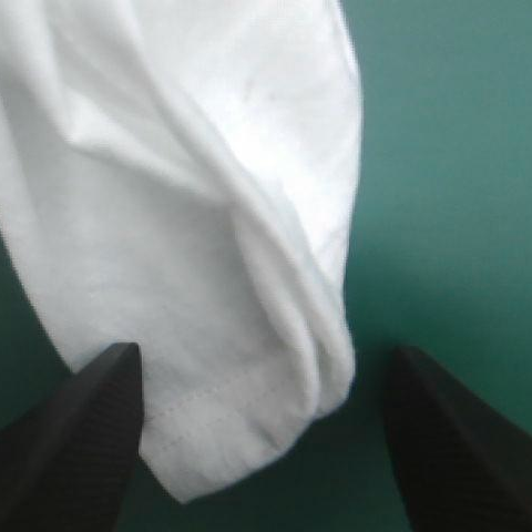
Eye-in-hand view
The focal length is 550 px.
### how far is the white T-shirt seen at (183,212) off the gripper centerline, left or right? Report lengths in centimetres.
Left: 1.7 cm

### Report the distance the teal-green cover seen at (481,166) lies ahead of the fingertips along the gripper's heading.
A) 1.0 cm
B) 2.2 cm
A

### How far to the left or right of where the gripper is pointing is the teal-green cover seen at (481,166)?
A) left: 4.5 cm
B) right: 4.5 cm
B

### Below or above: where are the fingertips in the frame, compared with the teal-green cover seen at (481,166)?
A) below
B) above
A

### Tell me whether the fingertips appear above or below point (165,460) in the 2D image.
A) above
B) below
A

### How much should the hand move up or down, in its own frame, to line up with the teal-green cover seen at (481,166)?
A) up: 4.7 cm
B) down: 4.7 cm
A

